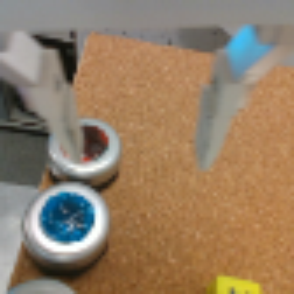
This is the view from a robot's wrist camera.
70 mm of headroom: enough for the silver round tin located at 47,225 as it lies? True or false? true
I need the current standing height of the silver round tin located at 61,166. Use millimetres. 40
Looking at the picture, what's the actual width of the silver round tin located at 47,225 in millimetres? 64
